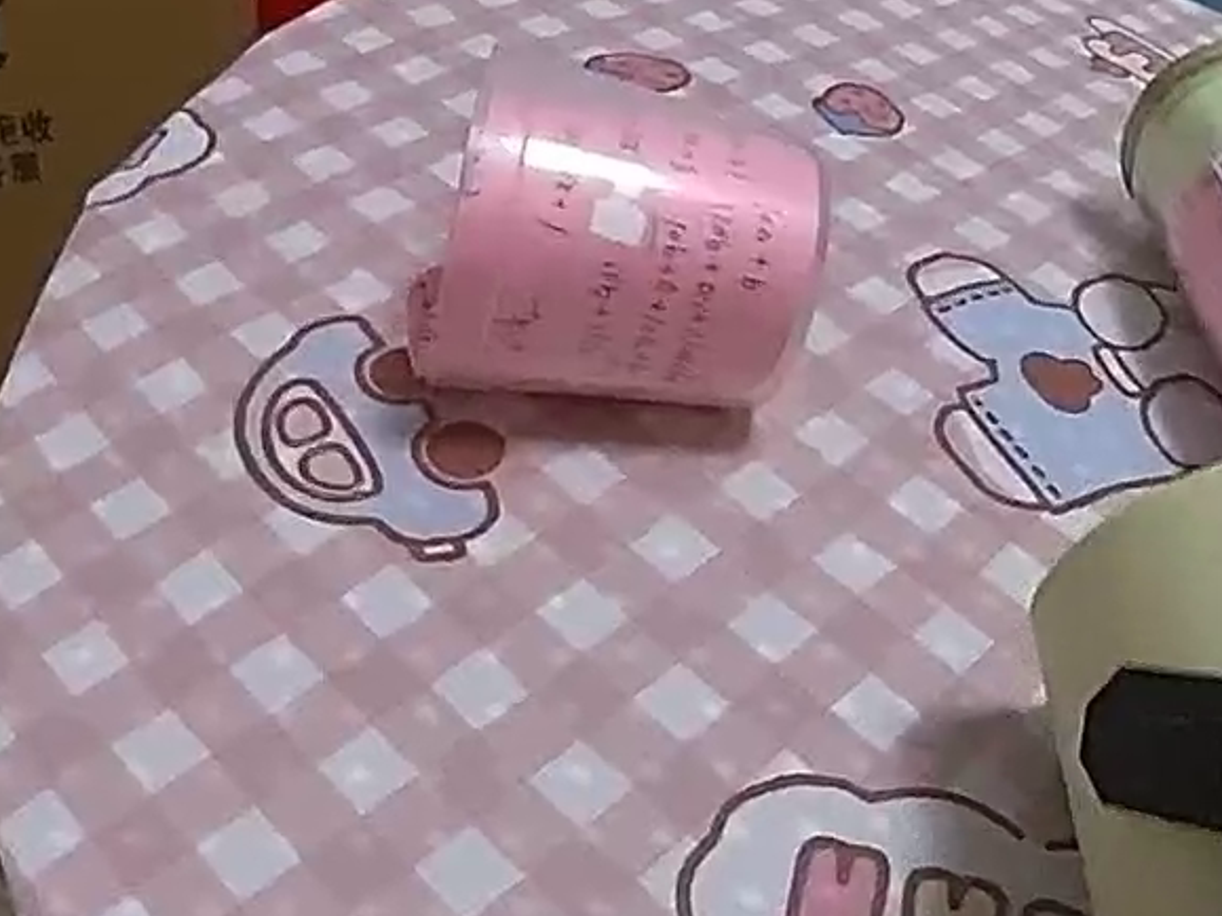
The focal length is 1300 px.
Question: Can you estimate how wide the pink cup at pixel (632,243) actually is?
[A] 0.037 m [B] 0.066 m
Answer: B

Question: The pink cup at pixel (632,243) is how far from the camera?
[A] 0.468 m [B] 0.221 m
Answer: B

